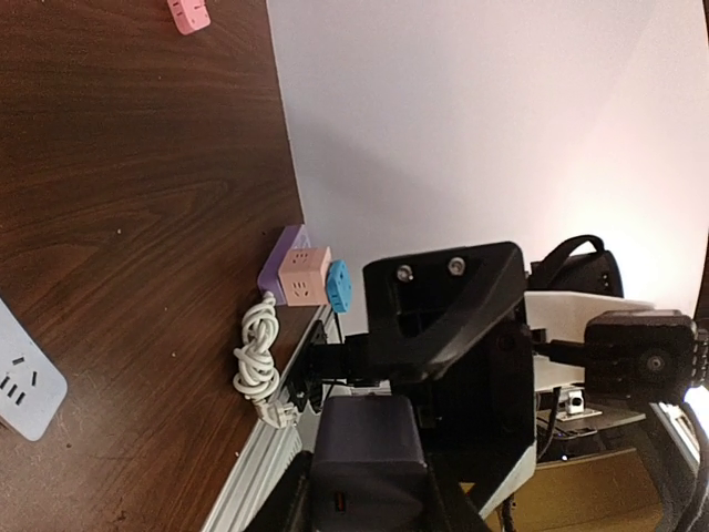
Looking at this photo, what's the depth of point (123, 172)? I'd say 250 millimetres.
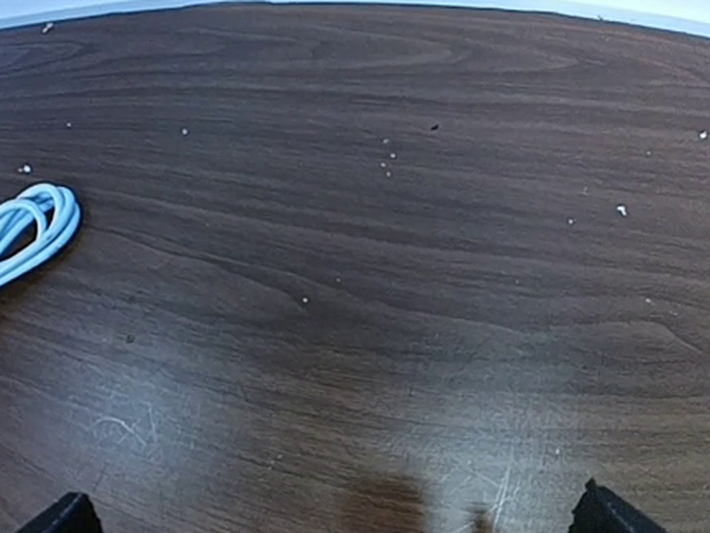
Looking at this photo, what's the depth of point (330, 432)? I'd say 261 millimetres.
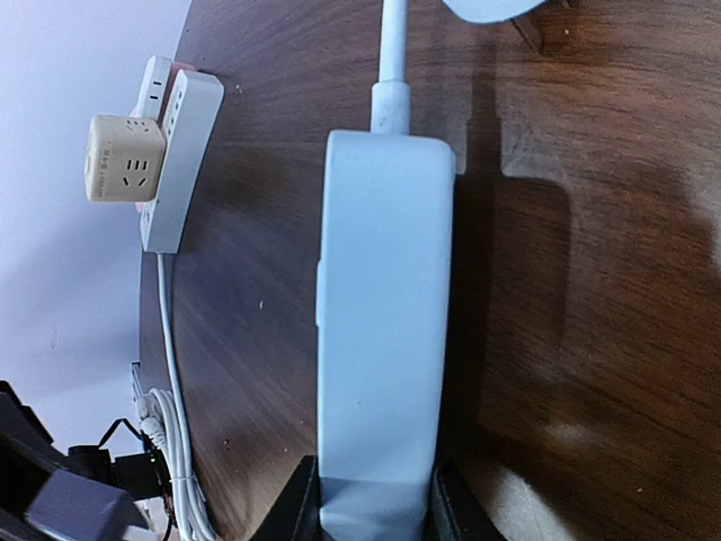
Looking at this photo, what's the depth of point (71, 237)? I'd say 426 millimetres.
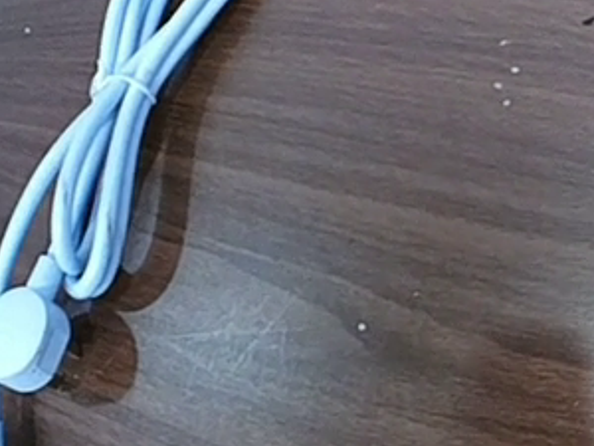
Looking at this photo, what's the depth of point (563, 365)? I'd say 183 millimetres.
